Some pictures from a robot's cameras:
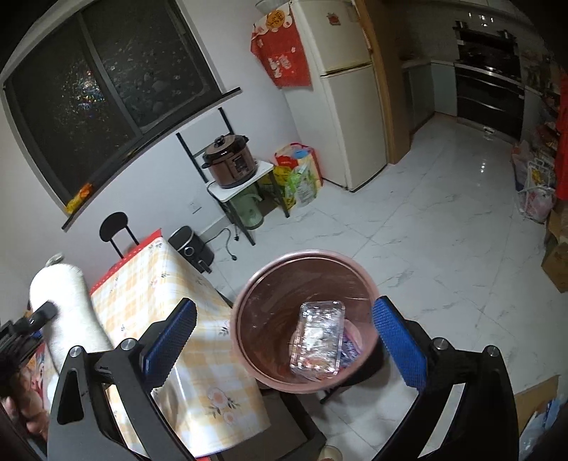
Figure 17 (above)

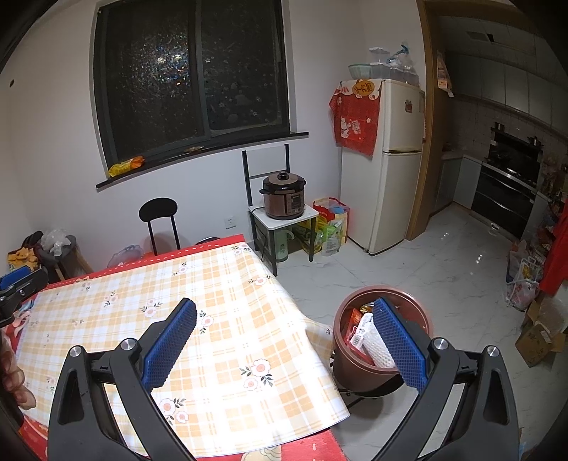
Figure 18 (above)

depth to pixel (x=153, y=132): 117.1 cm
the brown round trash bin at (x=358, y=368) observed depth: 39.2 cm
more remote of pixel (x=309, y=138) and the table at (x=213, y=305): Pixel (x=309, y=138)
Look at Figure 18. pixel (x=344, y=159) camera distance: 165.5 cm
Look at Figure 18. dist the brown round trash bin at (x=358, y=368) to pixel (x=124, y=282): 73.7 cm
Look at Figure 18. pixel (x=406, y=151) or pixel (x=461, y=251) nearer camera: Pixel (x=406, y=151)
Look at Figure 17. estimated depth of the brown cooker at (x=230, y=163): 113.8 cm
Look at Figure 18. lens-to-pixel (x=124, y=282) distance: 58.2 cm
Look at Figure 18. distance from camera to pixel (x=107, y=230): 117.6 cm
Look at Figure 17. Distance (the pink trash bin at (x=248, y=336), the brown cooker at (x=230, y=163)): 99.0 cm
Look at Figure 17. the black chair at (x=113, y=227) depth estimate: 96.9 cm
